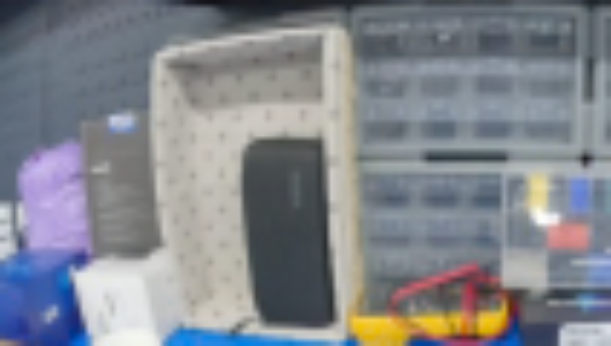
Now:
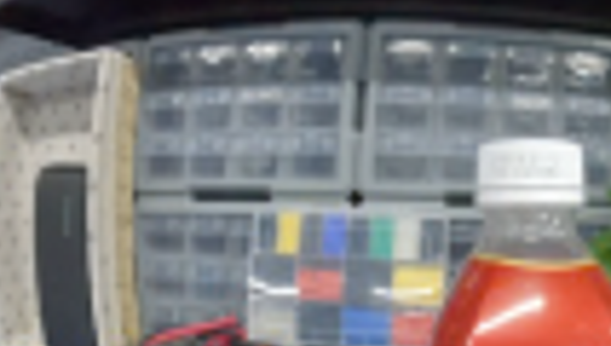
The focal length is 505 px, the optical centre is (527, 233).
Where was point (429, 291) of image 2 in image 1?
out of view
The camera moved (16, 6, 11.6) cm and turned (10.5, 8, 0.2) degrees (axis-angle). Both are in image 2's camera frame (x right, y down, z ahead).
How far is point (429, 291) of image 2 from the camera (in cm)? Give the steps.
In image 1: out of view, so can't triangulate
Depth by eye ~ 45.6 cm
